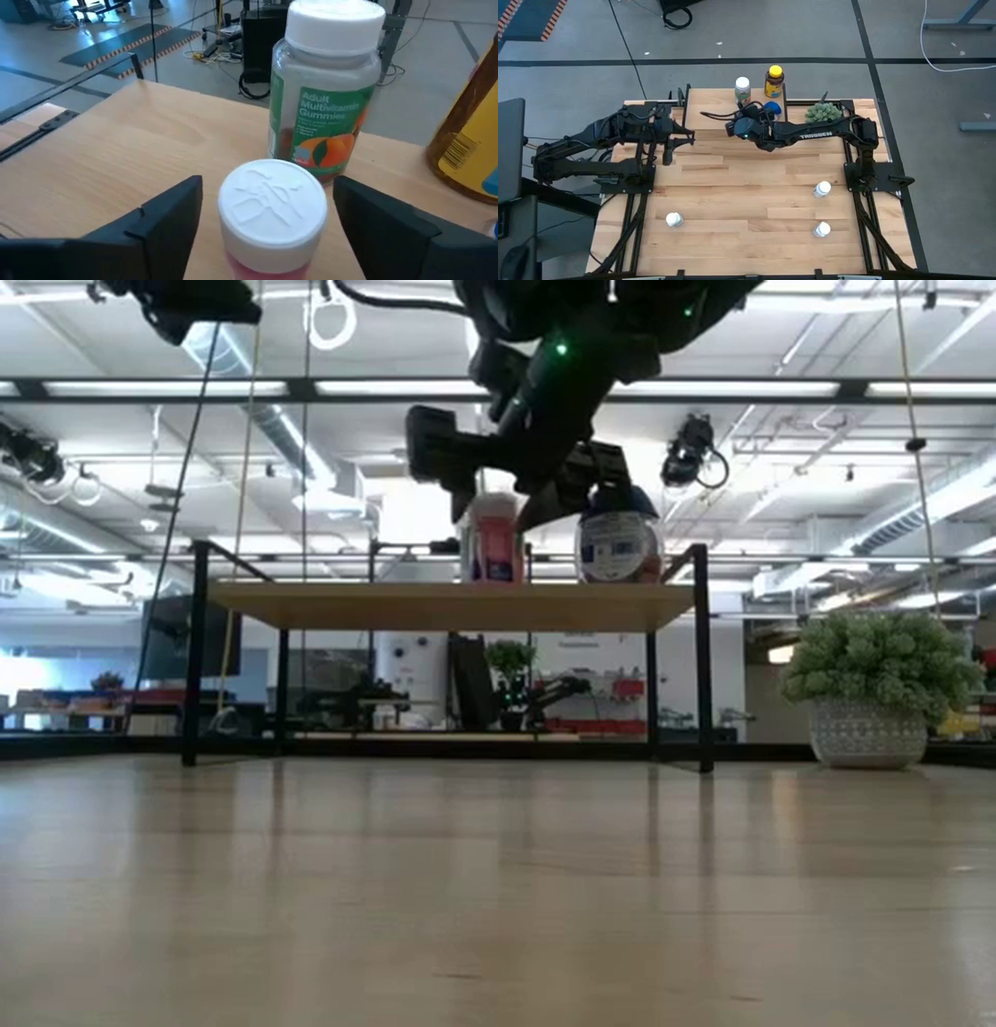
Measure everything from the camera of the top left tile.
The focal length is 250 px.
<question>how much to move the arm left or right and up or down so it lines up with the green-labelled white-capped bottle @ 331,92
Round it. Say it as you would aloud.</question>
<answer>Right by three centimetres and up by three centimetres.</answer>
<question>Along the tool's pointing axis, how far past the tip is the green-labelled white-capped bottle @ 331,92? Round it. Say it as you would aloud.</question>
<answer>Four centimetres.</answer>
